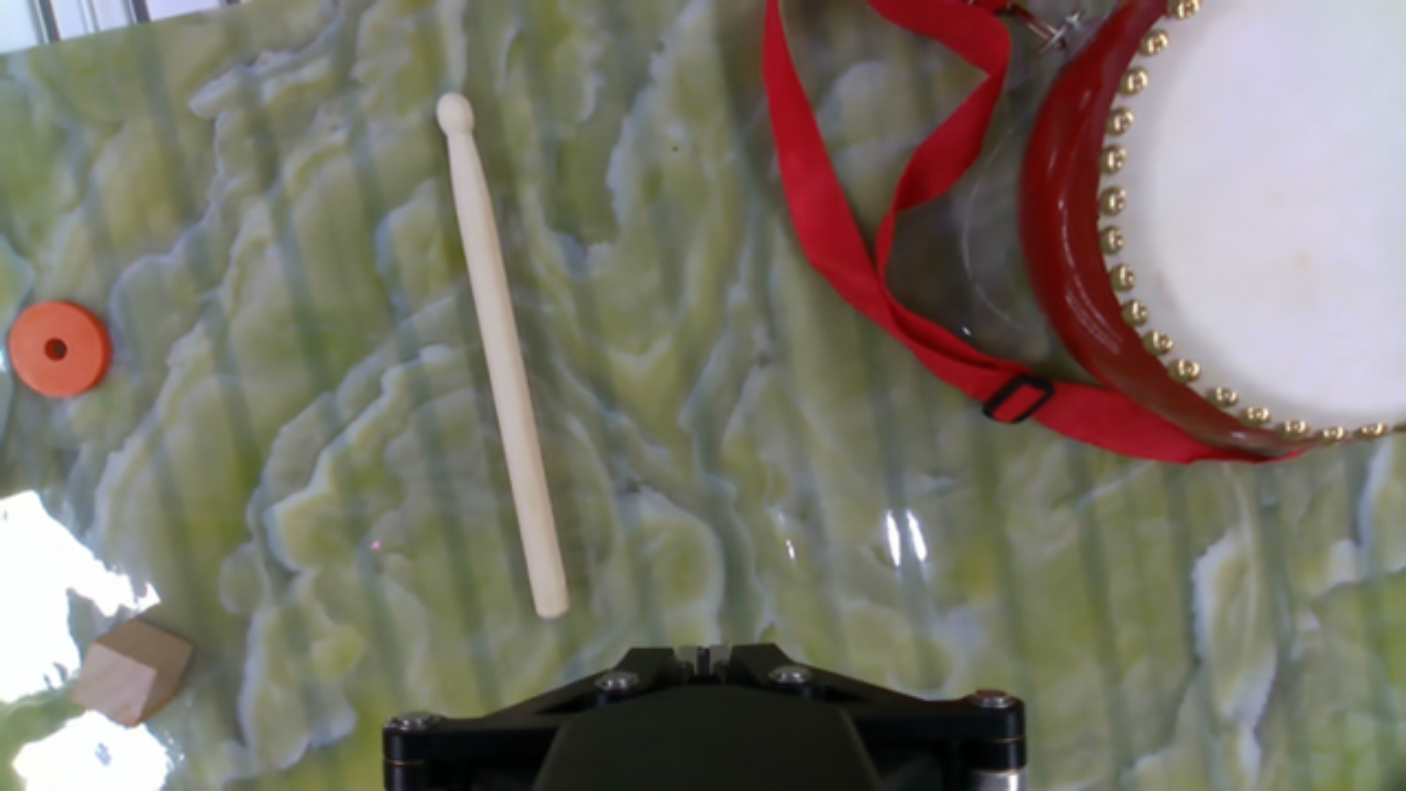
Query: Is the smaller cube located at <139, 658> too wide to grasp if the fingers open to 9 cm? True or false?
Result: False.
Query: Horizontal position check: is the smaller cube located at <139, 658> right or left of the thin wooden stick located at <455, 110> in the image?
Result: Left.
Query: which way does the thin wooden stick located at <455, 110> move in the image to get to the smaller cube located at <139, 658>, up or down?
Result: Down.
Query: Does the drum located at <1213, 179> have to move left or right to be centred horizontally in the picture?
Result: Left.
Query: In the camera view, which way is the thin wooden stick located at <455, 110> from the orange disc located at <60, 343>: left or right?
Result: Right.
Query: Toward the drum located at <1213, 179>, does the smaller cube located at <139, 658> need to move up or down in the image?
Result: Up.
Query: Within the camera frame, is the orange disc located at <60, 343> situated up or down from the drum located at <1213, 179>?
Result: Down.
